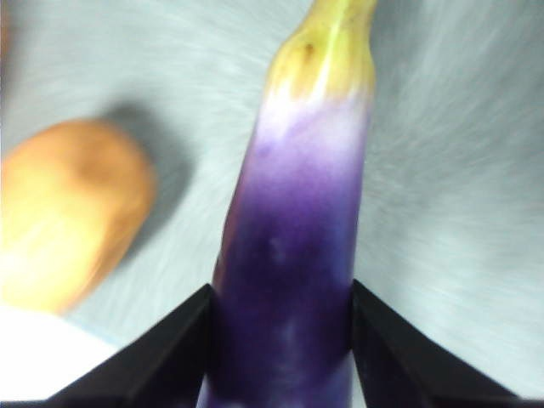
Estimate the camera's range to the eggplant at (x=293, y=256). approximately 9.5 centimeters
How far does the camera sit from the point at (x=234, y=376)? approximately 9.6 centimeters
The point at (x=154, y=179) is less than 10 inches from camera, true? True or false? true
